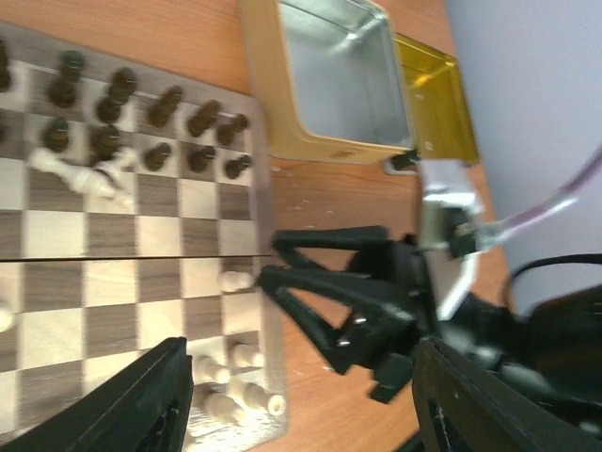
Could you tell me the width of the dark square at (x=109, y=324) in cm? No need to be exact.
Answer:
3
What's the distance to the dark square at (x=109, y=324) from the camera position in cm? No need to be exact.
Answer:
22
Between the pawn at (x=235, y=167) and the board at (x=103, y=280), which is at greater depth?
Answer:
pawn
